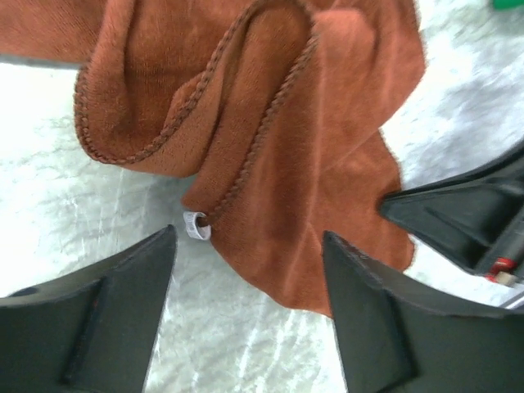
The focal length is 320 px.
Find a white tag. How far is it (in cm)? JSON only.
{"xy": [197, 232], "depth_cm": 18.1}
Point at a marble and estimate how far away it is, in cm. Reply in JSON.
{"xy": [71, 209], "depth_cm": 16.7}
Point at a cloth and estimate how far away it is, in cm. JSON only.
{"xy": [264, 98], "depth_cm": 15.8}
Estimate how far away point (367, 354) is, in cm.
8.6
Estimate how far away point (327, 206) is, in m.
0.242
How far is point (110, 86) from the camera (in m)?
0.143
